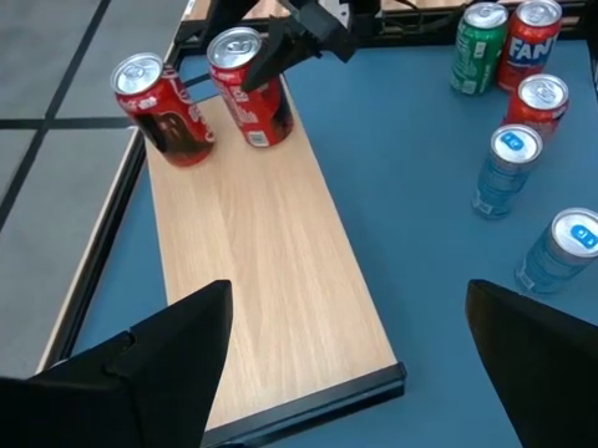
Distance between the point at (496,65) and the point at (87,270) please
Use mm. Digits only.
676
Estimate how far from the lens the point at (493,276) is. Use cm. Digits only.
52.2
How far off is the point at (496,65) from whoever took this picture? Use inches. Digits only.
23.2
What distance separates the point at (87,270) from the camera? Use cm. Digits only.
59.5
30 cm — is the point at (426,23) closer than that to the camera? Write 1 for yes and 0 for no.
0
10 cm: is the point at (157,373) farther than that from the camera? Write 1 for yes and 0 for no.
0
